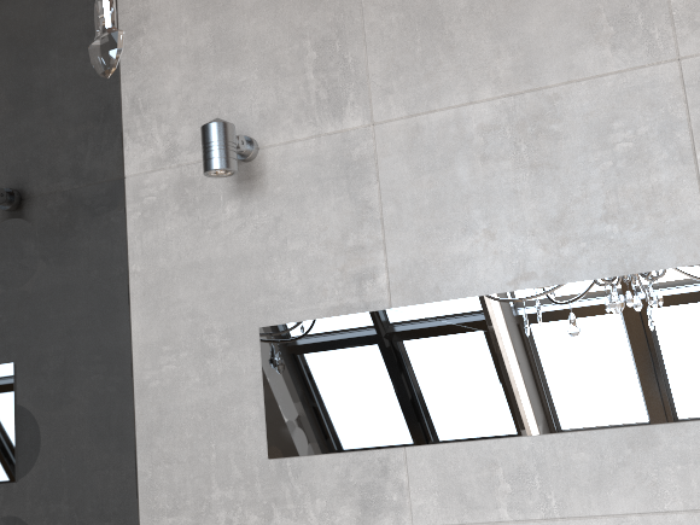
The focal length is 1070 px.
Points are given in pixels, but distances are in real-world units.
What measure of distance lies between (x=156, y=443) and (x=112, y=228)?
0.67 metres

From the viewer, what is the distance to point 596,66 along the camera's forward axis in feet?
9.36

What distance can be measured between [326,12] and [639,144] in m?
1.03

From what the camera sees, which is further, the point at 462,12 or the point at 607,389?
the point at 462,12

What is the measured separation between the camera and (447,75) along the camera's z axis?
9.91 feet

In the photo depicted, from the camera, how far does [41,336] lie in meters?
2.95

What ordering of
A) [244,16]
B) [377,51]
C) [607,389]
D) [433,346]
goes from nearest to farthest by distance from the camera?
1. [607,389]
2. [433,346]
3. [377,51]
4. [244,16]

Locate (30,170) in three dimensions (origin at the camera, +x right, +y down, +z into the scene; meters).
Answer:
(-0.90, -0.26, 3.00)

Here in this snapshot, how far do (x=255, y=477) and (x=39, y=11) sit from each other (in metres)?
1.51

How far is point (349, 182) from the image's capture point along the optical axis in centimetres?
310

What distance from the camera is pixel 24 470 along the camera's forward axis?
281 cm

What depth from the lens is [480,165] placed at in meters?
2.95

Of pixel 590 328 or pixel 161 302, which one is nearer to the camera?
pixel 590 328

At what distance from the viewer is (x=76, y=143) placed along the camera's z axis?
3.22m

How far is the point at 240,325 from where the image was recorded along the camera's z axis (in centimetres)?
319

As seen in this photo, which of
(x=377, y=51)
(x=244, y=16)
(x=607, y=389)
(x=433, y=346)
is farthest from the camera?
(x=244, y=16)

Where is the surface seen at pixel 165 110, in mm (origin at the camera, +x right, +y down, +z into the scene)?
(-588, -486, 3394)

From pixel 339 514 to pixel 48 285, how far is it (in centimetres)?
103

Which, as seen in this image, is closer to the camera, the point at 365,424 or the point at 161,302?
the point at 365,424

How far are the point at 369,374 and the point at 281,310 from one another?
0.34 metres

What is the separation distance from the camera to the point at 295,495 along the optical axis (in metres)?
3.05

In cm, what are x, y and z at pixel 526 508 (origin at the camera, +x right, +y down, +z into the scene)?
(45, 63, 279)

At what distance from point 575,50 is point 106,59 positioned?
1.88 meters
